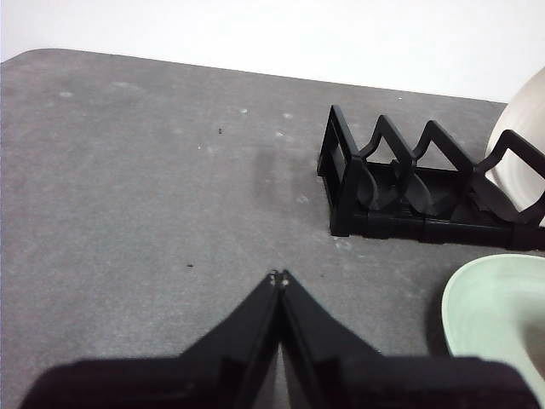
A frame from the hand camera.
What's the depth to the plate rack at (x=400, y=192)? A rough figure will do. ~14 inches
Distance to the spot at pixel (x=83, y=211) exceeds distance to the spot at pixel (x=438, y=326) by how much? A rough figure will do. ~2 inches
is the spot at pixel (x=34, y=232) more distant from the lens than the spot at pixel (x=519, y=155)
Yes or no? no
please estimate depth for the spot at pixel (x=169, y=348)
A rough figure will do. ~9 inches
